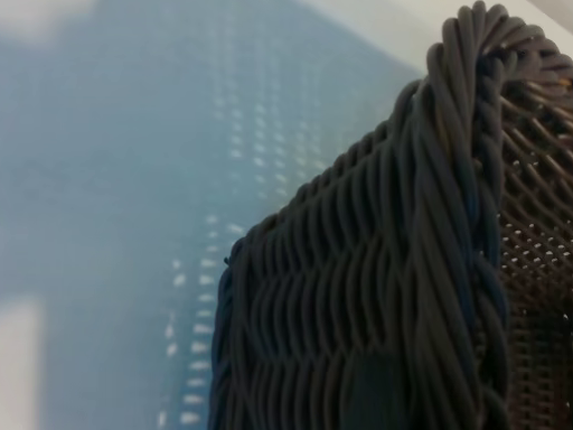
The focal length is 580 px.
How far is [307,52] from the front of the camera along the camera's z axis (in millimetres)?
243

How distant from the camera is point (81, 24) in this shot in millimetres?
189

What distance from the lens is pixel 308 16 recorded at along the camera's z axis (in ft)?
0.81

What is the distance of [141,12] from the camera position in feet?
0.66

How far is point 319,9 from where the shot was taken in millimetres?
250

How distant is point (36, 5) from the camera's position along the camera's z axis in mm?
181

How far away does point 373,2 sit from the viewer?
270 mm

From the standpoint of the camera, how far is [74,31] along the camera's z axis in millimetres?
187
